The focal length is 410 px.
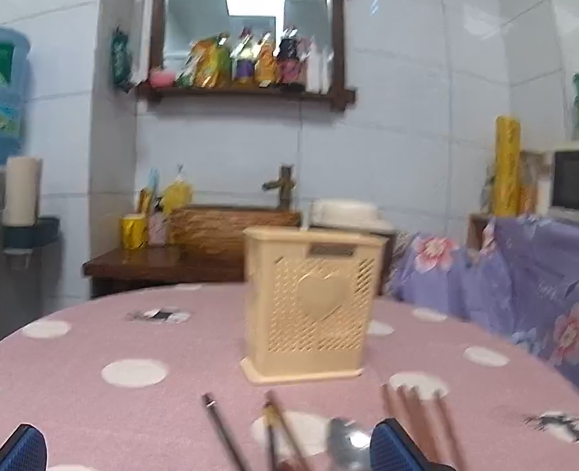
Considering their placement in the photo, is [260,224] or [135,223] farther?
[135,223]

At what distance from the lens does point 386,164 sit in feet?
4.803

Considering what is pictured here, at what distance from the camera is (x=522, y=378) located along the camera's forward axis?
0.461m

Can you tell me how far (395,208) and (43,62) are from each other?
127.3cm

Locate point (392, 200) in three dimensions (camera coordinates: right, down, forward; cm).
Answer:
(38.7, -13.8, 148.0)

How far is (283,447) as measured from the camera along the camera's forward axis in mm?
288

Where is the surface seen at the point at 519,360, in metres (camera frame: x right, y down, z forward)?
(0.358, 0.165, 0.521)

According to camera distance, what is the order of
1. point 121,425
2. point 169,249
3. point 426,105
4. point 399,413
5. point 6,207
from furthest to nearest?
point 426,105 > point 169,249 > point 6,207 > point 399,413 > point 121,425

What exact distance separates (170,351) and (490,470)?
37.6 cm

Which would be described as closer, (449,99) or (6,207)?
(6,207)

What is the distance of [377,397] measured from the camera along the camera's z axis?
389 mm

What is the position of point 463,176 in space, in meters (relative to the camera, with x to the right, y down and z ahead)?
(0.692, -0.251, 1.489)

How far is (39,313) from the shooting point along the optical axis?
100.2 cm

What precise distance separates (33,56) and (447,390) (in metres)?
1.282

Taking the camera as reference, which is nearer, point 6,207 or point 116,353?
point 116,353

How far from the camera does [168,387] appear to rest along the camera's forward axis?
367mm

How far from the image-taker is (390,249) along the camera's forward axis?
1.025 m

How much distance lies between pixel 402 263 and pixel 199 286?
0.559 metres

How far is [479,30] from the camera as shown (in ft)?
4.689

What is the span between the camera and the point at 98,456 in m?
0.240

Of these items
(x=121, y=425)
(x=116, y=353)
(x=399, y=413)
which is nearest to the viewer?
(x=121, y=425)

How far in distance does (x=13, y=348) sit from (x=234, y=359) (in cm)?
28.2

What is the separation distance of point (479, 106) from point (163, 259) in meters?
1.340
